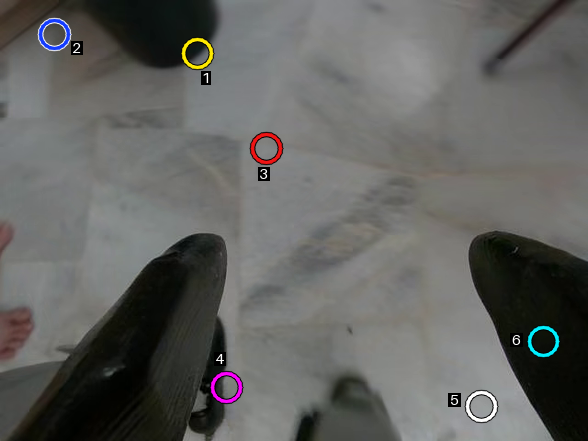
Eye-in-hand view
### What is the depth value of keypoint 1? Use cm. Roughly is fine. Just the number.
84

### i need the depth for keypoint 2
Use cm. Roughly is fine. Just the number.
88

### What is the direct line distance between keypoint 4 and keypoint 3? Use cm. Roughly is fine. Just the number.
45

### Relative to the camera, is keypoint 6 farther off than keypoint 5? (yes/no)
no

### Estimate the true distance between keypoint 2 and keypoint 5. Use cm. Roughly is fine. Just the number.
119

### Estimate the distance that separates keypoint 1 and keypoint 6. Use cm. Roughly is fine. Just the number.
91

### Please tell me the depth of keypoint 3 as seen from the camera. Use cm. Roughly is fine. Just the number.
75

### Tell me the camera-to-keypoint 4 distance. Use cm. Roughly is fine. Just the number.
66

